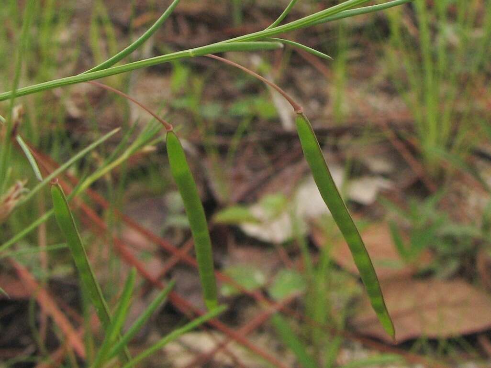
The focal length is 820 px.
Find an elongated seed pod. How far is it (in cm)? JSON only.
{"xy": [342, 218], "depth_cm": 15.3}
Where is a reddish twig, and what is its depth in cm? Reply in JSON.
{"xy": [50, 308], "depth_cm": 26.5}
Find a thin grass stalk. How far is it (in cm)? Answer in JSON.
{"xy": [66, 166], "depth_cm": 16.1}
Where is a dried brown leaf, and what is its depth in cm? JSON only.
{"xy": [376, 252], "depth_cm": 32.4}
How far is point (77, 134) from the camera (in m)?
0.370
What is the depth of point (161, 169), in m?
0.366
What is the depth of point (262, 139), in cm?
39.7
